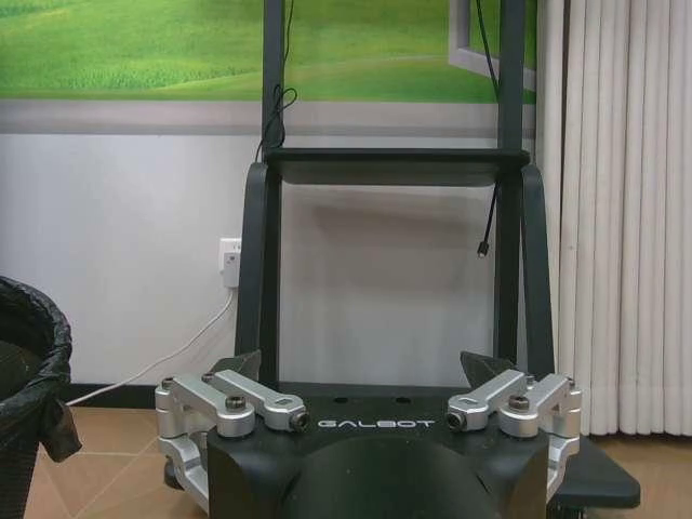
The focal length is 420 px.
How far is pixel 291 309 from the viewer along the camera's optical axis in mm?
1054

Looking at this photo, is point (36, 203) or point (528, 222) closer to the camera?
point (528, 222)

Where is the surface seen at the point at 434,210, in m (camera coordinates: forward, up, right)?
(1.038, 0.128, 0.229)

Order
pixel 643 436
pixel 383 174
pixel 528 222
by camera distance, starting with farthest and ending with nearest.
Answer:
pixel 643 436, pixel 383 174, pixel 528 222

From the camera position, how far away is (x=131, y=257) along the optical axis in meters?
1.053

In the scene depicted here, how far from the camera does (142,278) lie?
1054 millimetres

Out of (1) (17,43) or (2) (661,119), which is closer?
(2) (661,119)

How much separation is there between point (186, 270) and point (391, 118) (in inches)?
24.84

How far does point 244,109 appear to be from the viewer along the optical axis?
1035mm

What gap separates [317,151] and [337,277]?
0.390 meters

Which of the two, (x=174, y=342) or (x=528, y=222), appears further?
(x=174, y=342)

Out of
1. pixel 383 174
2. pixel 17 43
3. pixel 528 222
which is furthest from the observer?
pixel 17 43

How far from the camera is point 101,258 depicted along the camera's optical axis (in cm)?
105.4

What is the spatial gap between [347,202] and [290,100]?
289 mm

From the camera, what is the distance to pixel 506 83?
2.917 ft

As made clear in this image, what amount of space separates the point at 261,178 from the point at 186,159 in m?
0.343

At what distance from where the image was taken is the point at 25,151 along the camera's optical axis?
41.13 inches

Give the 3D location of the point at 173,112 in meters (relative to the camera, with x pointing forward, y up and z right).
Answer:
(1.038, 0.369, -0.411)

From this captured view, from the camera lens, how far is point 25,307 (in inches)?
14.10

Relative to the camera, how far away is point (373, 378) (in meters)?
1.055

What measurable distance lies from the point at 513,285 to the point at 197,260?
74.1cm

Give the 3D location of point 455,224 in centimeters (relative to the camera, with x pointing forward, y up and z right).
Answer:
(103.9, 9.4, 28.3)

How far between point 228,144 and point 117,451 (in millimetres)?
719
